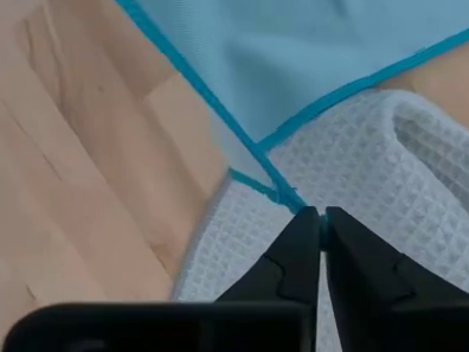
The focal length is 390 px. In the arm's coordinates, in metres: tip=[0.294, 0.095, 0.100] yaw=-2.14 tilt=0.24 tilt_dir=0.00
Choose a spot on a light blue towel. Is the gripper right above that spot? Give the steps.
Light blue towel: pixel (288, 20)
Spot straight below the gripper: (331, 165)
Offset right in the image: about -0.026 m
Offset up in the image: about 0.076 m
Image right, in the arm's axes = (cos(yaw), sin(yaw)) = (cos(-2.14), sin(-2.14)) = (-0.539, -0.842)
Image up, in the arm's axes = (-sin(yaw), cos(yaw)) = (0.842, -0.539)
Move = offset right * image right + offset up * image up = -0.026 * (-0.539, -0.842) + 0.076 * (0.842, -0.539) = (0.078, -0.019) m
Target = tip + move = (0.294, 0.095) + (0.078, -0.019) = (0.372, 0.076) m
Length of the move = sqrt(0.078^2 + (-0.019)^2) = 0.080 m
Lined up (within 0.02 m)? 0.080 >= 0.02, so no
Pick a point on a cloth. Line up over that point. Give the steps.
Cloth: pixel (383, 159)
Spot straight below the gripper: (331, 165)
Offset right in the image: about 0.023 m
Offset up in the image: about 0.006 m
Image right, in the arm's axes = (cos(yaw), sin(yaw)) = (cos(-2.14), sin(-2.14)) = (-0.539, -0.842)
Image up, in the arm's axes = (-sin(yaw), cos(yaw)) = (0.842, -0.539)
Move = offset right * image right + offset up * image up = 0.023 * (-0.539, -0.842) + 0.006 * (0.842, -0.539) = (-0.007, -0.023) m
Target = tip + move = (0.294, 0.095) + (-0.007, -0.023) = (0.287, 0.072) m
Length of the move = sqrt((-0.007)^2 + (-0.023)^2) = 0.024 m
Lined up before the move (within 0.02 m)? 0.024 >= 0.02, so no
